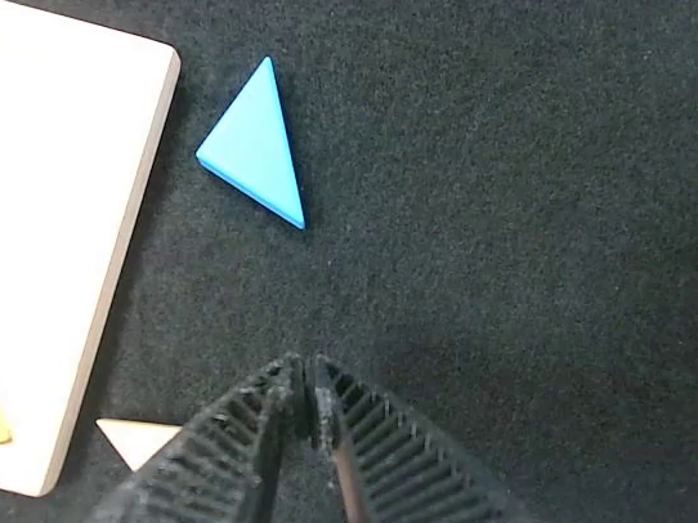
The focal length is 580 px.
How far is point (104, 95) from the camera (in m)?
0.16
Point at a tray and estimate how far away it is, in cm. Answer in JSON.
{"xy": [50, 251], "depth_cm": 15.1}
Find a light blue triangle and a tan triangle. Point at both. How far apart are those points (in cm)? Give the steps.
Light blue triangle: pixel (256, 146), depth ≈ 15.5 cm
Tan triangle: pixel (141, 439), depth ≈ 14.7 cm
Difference across the image ≈ 8.1 cm
Depth difference = 15.5 - 14.7 = 0.8 cm
Straight-line distance = √(difference across the image² + depth difference²) = √(8.1² + 0.8²) = 8.1 cm
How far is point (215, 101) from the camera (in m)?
0.16
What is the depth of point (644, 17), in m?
0.18
